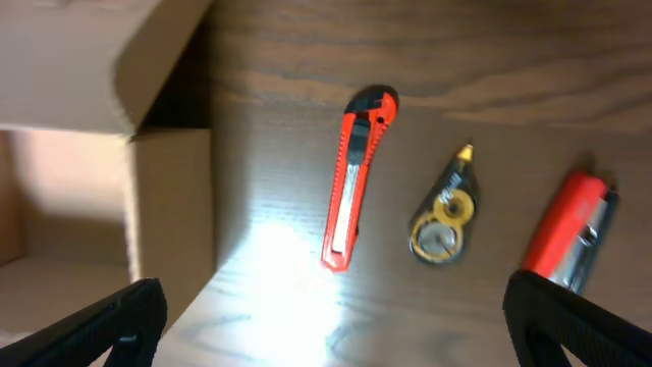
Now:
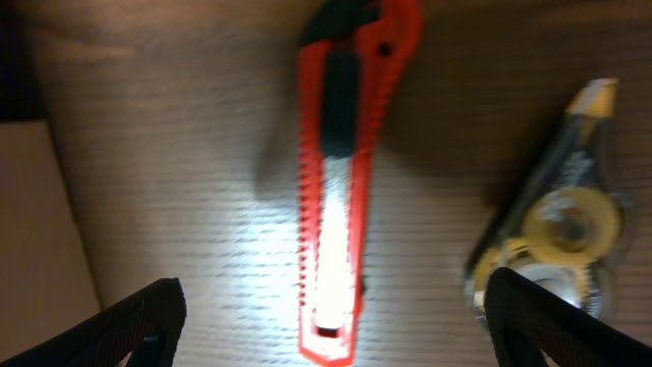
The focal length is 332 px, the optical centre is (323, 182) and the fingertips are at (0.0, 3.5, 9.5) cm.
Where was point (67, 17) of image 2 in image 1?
[233, 82]
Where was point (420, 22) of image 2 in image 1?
[396, 111]
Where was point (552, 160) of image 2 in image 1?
[447, 177]
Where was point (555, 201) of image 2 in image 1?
[447, 195]
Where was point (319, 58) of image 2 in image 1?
[351, 119]
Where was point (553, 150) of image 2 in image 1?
[448, 172]
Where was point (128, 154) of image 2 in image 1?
[248, 149]
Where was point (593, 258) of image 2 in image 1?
[462, 222]
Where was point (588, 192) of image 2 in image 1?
[460, 192]
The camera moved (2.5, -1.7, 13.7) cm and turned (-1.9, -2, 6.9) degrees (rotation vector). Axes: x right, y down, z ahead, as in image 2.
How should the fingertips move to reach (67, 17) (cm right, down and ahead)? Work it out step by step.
Match in image 1: (233, 82)
Lens distortion: small
Without the rotation = (233, 82) rotated by (1.9, 2, -6.9) degrees = (232, 82)
Shift in x = 232 - 67 = 165 px
Pixels from centre = 232 - 323 = -91 px
Depth = (focal length * move right - pixels from centre * move ahead) / shift = (332 * 2.5 - (-91) * 13.7) / 165 = (830 - (-1246.7)) / 165 = 2076.7 / 165 = 12.6 cm
Right of the camera = (x - centre x) * depth / focal length = (67 - 323) * 12.6 / 332 = -9.7 cm
Down from the camera = (y - centre y) * depth / focal length = (17 - 182) * 12.6 / 332 = -6.3 cm
From the fingertips = (right, down, depth) - fingertips = (-9.7, -6.3, 12.6) - (0.0, 3.5, 9.5) = (-9.7, -9.8, 3.1) cm
Would the fingertips close on that exact spot? no
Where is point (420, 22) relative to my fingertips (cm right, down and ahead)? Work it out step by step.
Match in image 1: (396, 111)
Lens distortion: small
Without the rotation = (396, 111) rotated by (1.9, 2, -6.9) degrees = (399, 90)
Shift in y = 90 - 22 = 68 px
Pixels from centre = 90 - 182 = -92 px
Depth = (focal length * move down - pixels from centre * move ahead) / shift = (332 * (-1.7) - (-92) * 13.7) / 68 = (-564.4 - (-1260.4)) / 68 = 696 / 68 = 10.2 cm
Right of the camera = (x - centre x) * depth / focal length = (420 - 323) * 10.2 / 332 = 3.0 cm
Down from the camera = (y - centre y) * depth / focal length = (22 - 182) * 10.2 / 332 = -4.9 cm
From the fingertips = (right, down, depth) - fingertips = (3.0, -4.9, 10.2) - (0.0, 3.5, 9.5) = (3.0, -8.4, 0.7) cm
Would the fingertips close on that exact spot? no
